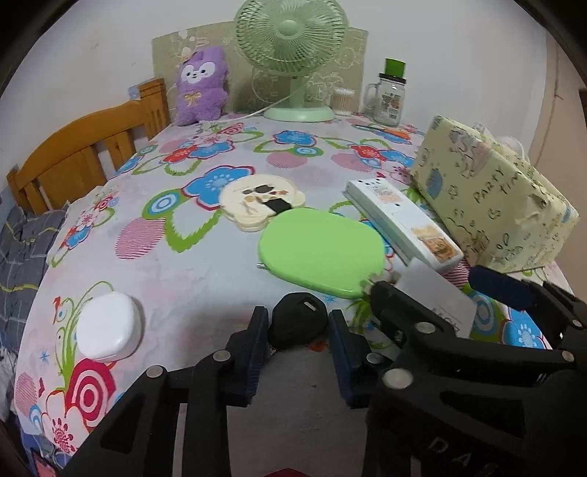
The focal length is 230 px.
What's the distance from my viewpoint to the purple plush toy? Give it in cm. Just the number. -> 39.5
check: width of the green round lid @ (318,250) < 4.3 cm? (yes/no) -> No.
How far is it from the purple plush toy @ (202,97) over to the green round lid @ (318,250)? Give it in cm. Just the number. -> 49.4
